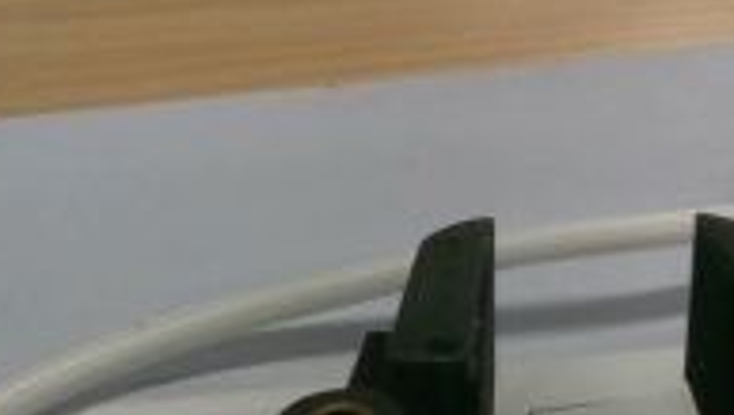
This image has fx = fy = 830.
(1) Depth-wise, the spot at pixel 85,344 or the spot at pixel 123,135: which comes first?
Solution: The spot at pixel 85,344.
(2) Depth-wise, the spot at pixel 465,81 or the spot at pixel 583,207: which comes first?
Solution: The spot at pixel 583,207.
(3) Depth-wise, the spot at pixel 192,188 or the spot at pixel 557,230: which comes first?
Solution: The spot at pixel 557,230.
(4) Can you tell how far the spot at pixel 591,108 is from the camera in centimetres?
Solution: 20.1cm.
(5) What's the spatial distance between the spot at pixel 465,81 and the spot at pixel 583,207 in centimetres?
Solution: 4.8cm.
